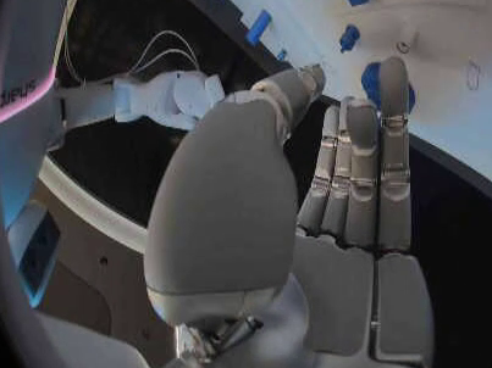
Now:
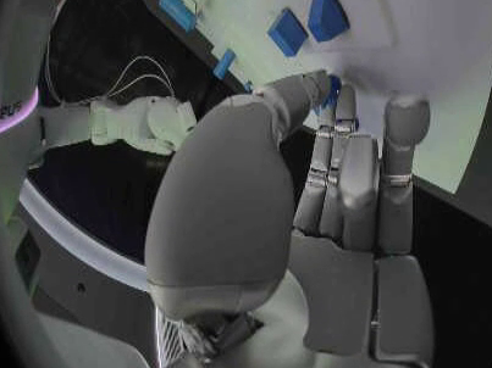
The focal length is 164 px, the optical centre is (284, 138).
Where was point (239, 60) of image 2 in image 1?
[276, 24]
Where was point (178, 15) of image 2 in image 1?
out of view
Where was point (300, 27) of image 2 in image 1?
out of view
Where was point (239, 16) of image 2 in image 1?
out of view
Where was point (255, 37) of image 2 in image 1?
out of view
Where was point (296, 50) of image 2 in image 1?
out of view
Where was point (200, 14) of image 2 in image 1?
out of view
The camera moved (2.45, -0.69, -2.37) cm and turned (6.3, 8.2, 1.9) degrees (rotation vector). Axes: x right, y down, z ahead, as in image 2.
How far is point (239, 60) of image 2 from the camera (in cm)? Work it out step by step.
Same point in image 1: (276, 24)
Lens distortion: too large to triangulate
Depth ≈ 24.8 cm
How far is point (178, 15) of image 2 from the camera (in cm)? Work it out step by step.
Same point in image 1: out of view, so can't triangulate
Depth ≈ 18.0 cm
